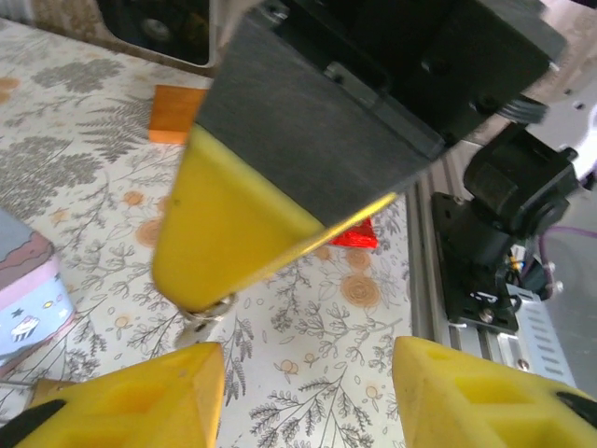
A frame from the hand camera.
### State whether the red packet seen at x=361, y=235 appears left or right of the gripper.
right

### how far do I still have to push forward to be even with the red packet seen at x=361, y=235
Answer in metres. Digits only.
0.274

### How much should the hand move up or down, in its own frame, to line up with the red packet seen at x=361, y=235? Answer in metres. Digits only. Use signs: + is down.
0.108

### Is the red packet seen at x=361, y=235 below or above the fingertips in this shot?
above

